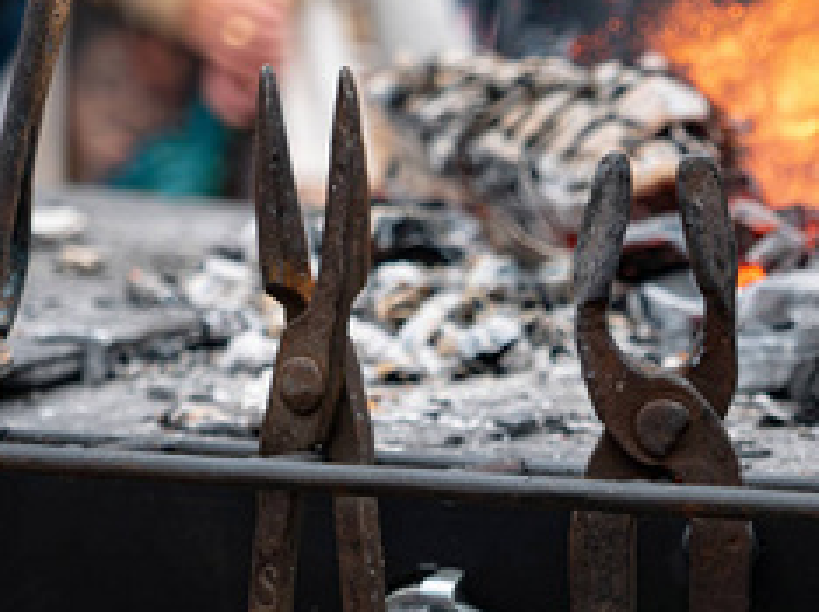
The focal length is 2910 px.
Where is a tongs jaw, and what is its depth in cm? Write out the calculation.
Location: (295, 278)
Edge pixels: (306, 449), (344, 71)
Span in pixels = √((344 − 306)² + (449 − 71)²) = 380 px
True span ≈ 14.8 cm
Distance from the camera = focal length × true span / span in pixels = 2910 × 14.8 / 380 = 113.3 cm
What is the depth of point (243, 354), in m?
1.567
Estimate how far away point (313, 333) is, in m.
1.129
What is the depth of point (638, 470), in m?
1.101
